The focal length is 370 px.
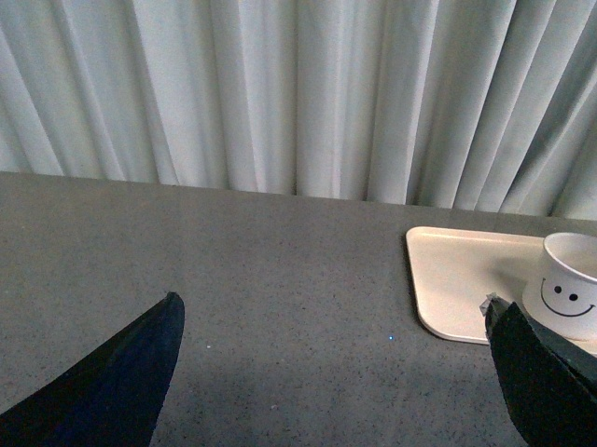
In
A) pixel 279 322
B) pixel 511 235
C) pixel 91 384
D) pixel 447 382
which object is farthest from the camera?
pixel 511 235

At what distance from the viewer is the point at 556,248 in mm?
425

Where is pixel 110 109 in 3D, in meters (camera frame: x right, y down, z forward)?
(-0.337, -0.215, 0.663)

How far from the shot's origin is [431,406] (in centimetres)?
33.3

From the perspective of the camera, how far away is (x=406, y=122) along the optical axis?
592 millimetres

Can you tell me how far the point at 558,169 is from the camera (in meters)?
0.625

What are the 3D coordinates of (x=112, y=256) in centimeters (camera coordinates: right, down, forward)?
(-26.4, 3.9, 52.6)

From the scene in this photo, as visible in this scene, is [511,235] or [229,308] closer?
[229,308]

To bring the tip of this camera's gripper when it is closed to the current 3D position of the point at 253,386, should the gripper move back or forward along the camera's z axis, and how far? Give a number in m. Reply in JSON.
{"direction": "forward", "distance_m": 0.244}

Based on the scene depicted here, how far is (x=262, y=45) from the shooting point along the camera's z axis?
580 mm

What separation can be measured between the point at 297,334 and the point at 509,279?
0.994ft

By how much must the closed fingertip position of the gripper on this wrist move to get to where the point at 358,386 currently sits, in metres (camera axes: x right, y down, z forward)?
(0.048, 0.128, 0.247)

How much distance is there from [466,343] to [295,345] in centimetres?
18.5

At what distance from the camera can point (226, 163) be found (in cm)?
71.1

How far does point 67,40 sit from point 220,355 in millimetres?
552

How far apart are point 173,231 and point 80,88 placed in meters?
0.305

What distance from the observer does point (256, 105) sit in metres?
0.623

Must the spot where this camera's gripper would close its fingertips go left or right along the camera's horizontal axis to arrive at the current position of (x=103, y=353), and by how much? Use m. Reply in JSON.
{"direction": "left", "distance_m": 0.048}

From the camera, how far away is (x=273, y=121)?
25.94 inches

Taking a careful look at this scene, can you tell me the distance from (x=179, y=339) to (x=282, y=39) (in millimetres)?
582

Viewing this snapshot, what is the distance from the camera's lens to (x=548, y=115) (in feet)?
1.849

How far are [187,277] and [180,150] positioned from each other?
0.964ft

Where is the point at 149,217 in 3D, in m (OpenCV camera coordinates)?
(-0.251, -0.019, 0.627)

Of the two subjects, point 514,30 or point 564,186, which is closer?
point 514,30

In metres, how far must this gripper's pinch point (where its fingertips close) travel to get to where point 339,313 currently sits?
0.343

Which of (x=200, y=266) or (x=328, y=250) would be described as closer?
(x=200, y=266)

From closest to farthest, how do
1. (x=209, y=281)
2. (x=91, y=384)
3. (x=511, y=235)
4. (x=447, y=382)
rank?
(x=91, y=384) → (x=447, y=382) → (x=209, y=281) → (x=511, y=235)
